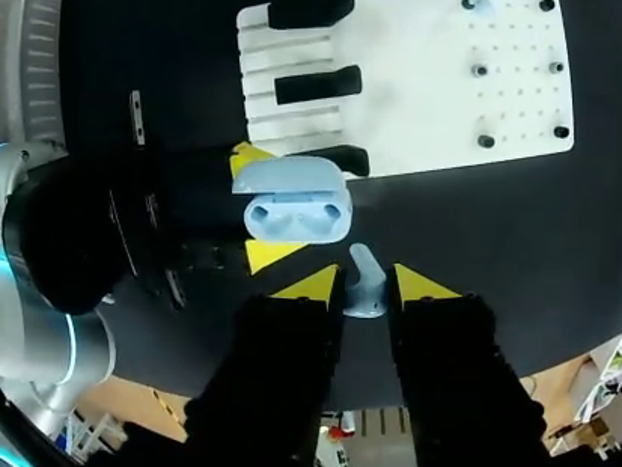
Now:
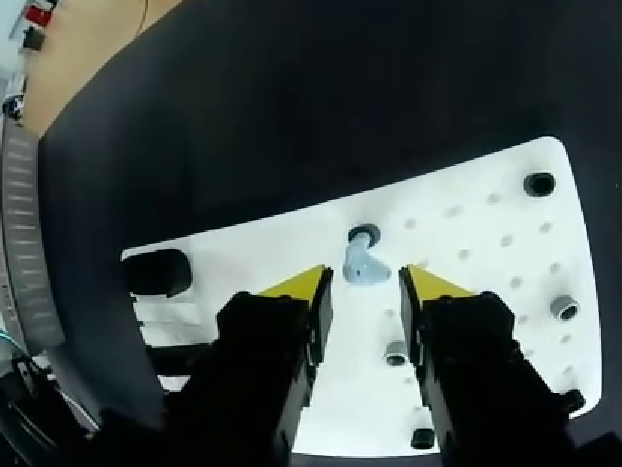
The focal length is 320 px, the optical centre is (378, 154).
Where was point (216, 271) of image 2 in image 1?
[359, 15]
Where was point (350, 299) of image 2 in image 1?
[455, 36]
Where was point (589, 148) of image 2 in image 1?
[569, 4]
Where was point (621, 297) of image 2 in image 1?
[581, 82]
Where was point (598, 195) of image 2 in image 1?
[571, 25]
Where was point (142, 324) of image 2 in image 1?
[237, 79]
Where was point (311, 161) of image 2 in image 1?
out of view
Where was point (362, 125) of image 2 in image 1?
out of view
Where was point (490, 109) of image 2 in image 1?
out of view
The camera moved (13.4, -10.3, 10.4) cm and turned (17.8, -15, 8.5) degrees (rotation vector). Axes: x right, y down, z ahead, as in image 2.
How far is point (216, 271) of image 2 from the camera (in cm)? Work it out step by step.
In image 1: (359, 15)
Lens distortion: too large to triangulate
Depth by eye ≈ 15.8 cm
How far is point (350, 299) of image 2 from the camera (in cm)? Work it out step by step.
In image 1: (455, 36)
Lens distortion: too large to triangulate
Depth by eye ≈ 14.1 cm
